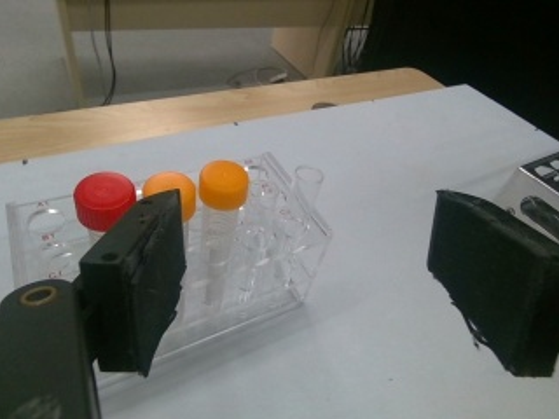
Input: To carry something from the red cap at (105,189) over to the orange-capped plastic tube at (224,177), which direction in the camera image does the arm travel, right or left?
Output: right
Input: If a tool must reach the orange-capped plastic tube from the side not facing the red cap at (105,189), is that left or right, from the camera's view?
Output: right
